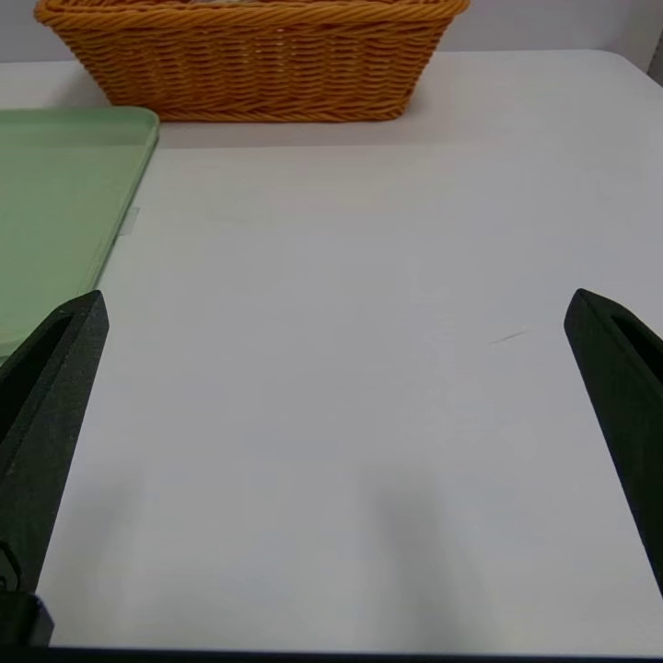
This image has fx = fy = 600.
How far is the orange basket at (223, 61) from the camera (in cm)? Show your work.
Physical size: about 24.3 cm
Edges: (80, 60), (427, 60)
Size in the image = 427 - 80 = 347 px
Distance = focal length * physical size / size in the image = 600 * 24.3 / 347 = 42.0 cm
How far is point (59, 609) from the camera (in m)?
0.186
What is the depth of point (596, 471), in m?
0.219
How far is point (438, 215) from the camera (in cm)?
35.6
